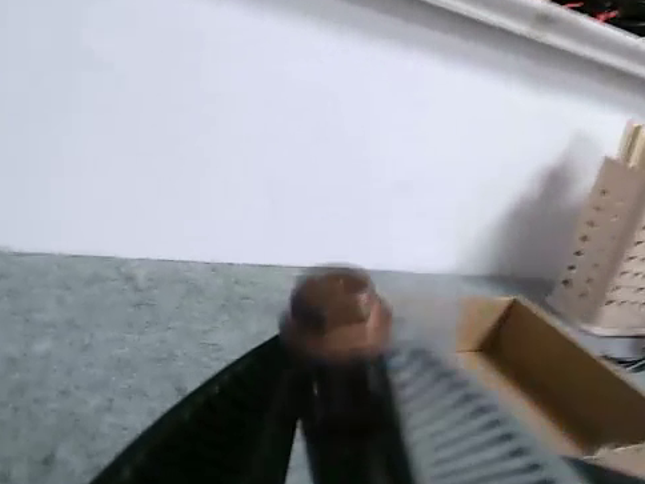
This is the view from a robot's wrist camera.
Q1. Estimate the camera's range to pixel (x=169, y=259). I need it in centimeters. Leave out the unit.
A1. 46.7

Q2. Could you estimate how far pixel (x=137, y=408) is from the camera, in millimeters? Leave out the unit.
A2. 305

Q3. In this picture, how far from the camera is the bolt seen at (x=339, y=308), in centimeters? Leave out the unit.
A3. 10.0

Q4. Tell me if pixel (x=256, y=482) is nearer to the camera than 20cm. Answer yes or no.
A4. yes

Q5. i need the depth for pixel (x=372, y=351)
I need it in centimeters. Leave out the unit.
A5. 10.4

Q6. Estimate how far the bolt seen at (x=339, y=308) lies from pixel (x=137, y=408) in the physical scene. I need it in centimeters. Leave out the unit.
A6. 23.6

